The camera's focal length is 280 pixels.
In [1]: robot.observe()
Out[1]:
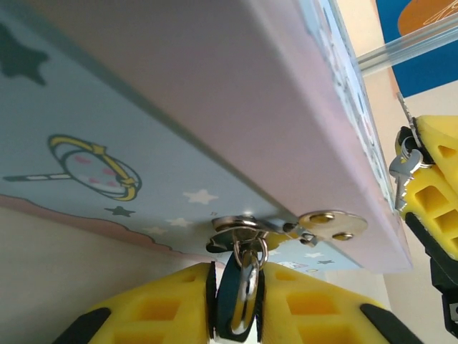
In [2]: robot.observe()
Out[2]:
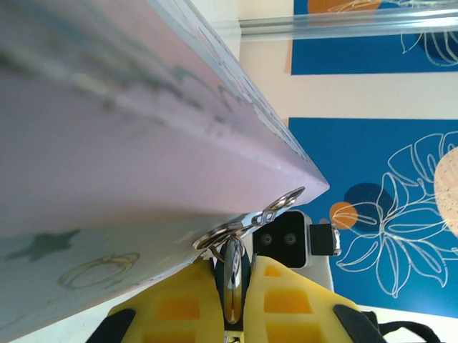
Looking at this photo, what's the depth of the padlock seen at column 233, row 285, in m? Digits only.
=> 0.071
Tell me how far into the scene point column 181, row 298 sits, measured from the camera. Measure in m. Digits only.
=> 0.069
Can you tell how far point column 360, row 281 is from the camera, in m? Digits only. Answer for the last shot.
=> 0.612
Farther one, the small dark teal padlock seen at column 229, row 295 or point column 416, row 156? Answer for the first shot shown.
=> point column 416, row 156
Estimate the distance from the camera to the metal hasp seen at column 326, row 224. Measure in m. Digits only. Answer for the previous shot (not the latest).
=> 0.072
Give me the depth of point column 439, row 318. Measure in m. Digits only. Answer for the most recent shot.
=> 0.573
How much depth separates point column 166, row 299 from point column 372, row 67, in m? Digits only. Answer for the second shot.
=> 0.607
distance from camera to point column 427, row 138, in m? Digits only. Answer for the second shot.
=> 0.627
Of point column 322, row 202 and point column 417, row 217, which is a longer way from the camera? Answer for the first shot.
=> point column 417, row 217
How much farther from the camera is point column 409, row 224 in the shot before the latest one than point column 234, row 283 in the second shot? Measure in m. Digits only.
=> 0.060
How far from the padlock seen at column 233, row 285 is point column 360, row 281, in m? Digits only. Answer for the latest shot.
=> 0.648
